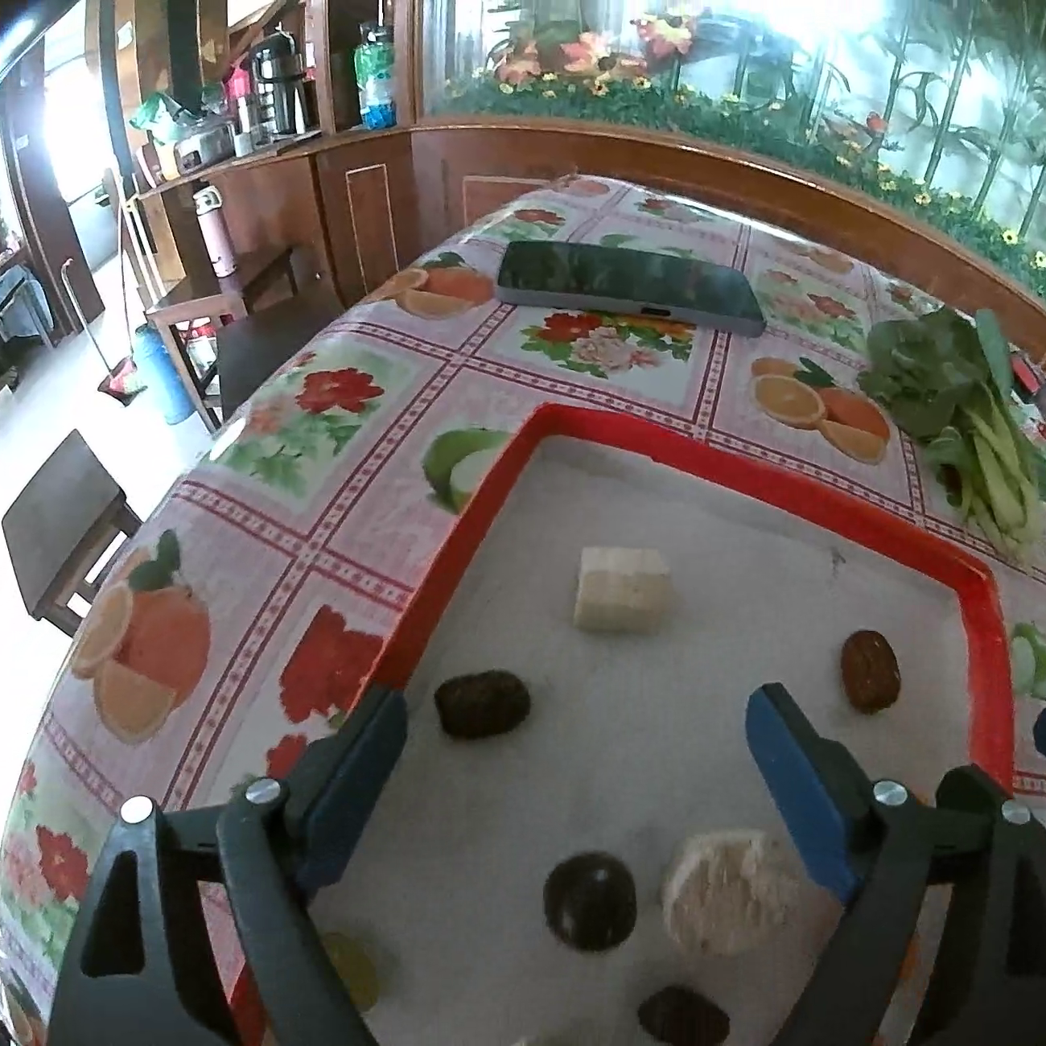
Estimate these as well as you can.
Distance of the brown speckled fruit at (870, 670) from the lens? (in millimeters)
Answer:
142
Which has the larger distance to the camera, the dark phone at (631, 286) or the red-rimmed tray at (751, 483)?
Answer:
dark phone
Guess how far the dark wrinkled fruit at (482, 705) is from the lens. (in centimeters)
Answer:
13.0
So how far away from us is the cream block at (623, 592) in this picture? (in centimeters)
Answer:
14.5
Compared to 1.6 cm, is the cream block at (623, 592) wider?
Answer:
yes
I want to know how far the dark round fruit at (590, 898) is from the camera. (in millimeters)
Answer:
97
